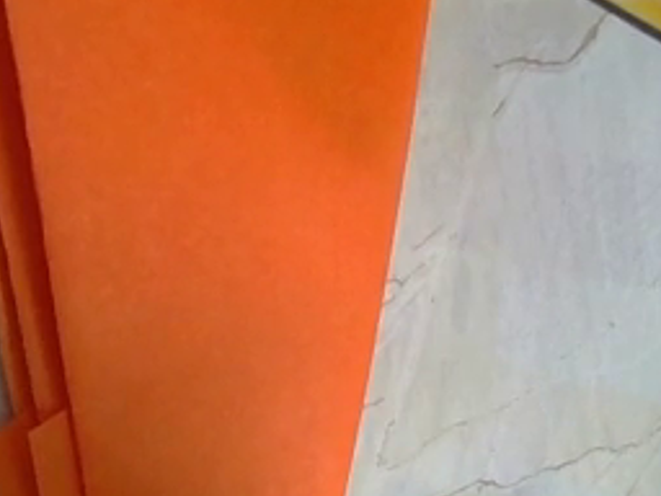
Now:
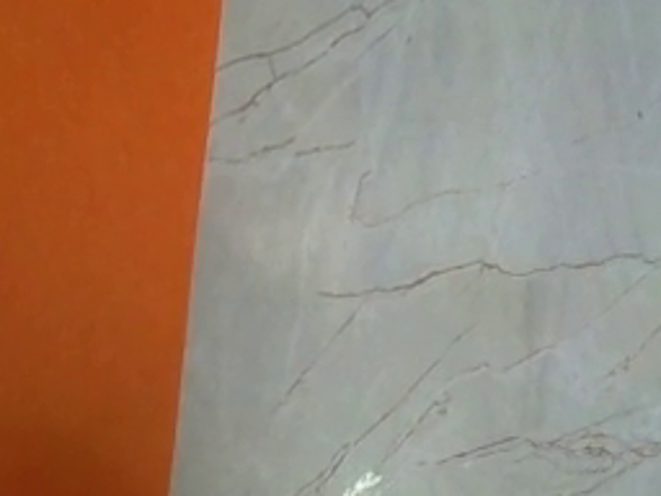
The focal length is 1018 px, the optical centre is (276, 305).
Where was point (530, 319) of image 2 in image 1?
out of view
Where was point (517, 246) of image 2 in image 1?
[509, 460]
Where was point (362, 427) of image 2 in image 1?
out of view
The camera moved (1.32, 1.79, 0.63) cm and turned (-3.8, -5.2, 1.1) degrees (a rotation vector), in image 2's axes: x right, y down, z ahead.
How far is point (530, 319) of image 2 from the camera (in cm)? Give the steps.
In image 1: out of view, so can't triangulate
Depth by eye: about 12.9 cm
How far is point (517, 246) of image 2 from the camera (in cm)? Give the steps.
In image 1: (509, 460)
Lens distortion: small
Without the rotation = (509, 460) rotated by (3.8, 5.2, -1.1) degrees = (609, 389)
Shift in y = 389 - 246 = 143 px
Pixels from centre = 389 - 305 = 84 px
Depth = (focal length * move down - pixels from centre * move ahead) / shift = (1018 * 1.79 - 84 * 0.63) / 143 = (1822.22 - 52.92) / 143 = 1769.3 / 143 = 12.4 cm
